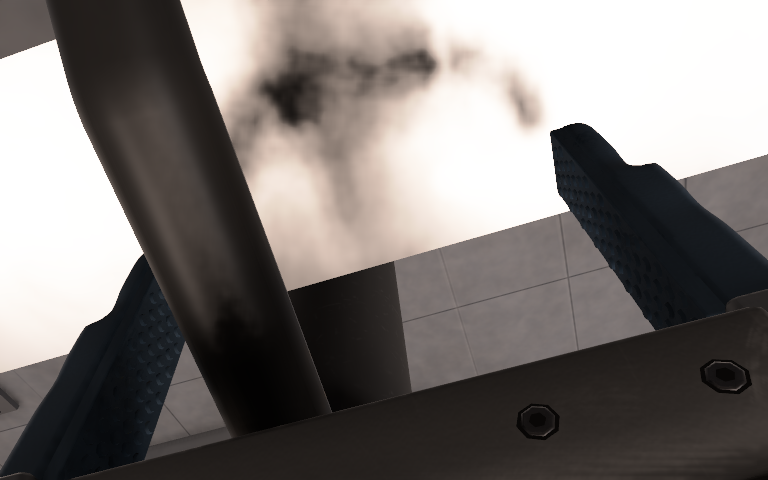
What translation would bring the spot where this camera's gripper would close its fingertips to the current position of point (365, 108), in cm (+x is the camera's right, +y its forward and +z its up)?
(0.1, 0.3, 3.2)

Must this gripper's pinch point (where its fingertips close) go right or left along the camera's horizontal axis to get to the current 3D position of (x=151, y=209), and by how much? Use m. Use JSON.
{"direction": "left", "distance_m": 0.027}

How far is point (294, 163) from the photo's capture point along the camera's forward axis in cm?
16.5

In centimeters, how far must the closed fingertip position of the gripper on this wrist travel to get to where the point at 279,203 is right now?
3.4

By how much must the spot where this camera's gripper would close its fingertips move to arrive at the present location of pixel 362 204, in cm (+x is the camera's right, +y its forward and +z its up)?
(-0.1, 2.1, 0.5)

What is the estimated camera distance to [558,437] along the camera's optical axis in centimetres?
5.8

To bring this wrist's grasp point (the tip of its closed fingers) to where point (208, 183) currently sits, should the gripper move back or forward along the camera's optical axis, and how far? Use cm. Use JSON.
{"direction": "back", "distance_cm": 7.6}

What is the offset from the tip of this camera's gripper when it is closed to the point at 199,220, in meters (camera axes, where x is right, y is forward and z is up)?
(-0.021, -0.076, -0.004)

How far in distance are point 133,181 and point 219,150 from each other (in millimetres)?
13

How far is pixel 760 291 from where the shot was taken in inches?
3.13

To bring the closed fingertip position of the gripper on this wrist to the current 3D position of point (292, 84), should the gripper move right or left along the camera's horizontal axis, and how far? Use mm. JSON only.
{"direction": "left", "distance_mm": 20}

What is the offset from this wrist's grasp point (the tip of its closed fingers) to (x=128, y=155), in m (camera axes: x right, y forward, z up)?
(-0.029, -0.081, 0.005)

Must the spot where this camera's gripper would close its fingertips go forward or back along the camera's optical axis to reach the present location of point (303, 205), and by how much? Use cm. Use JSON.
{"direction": "forward", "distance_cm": 1.9}

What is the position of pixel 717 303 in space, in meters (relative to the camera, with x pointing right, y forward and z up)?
(0.051, 0.082, -0.010)

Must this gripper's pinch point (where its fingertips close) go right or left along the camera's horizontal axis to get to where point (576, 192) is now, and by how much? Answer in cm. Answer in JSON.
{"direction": "right", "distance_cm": 5.4}

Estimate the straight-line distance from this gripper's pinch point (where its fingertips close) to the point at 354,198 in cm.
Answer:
2.1

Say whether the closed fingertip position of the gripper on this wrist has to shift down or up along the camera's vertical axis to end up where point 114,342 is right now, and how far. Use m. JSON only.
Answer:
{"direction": "down", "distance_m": 0.030}

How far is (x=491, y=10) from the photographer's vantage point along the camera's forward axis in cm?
14.4

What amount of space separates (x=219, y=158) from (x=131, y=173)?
0.040ft

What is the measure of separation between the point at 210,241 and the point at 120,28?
0.101 ft
